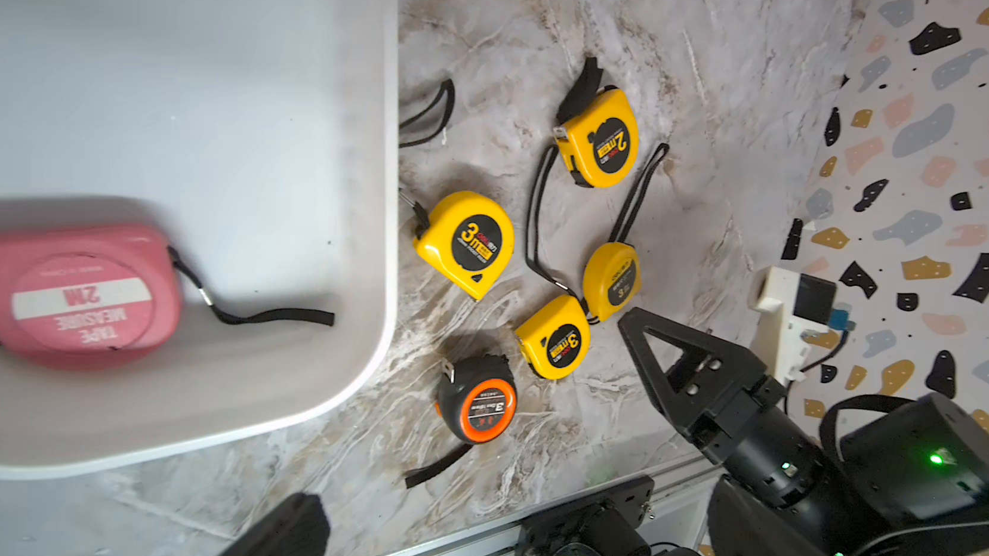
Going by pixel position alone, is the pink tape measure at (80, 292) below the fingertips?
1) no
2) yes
1
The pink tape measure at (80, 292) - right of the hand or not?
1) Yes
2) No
2
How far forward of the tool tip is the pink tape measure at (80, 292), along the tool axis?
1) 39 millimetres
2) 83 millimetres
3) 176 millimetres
2
